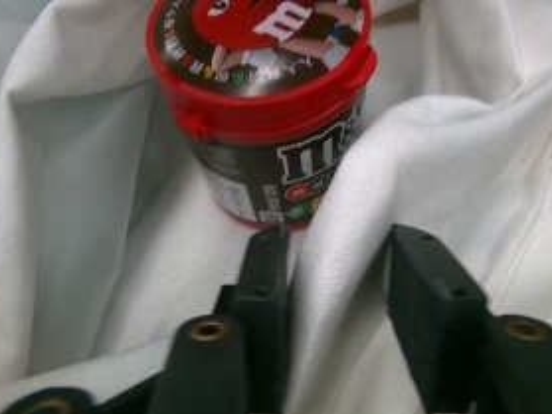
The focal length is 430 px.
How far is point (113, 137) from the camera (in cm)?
16.1
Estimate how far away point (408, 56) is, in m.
0.204
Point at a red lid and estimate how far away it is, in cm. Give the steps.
Position in the image: (264, 64)
Opposite edges: (157, 71), (372, 71)
Size in pixels = 372 - 157 = 215 px
Real size ≈ 5.8 cm
Distance from the camera = focal length * real size / size in pixels = 430 * 5.8 / 215 = 11.6 cm
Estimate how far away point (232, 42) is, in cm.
11.3
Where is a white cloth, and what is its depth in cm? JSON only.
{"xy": [60, 244], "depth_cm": 14.6}
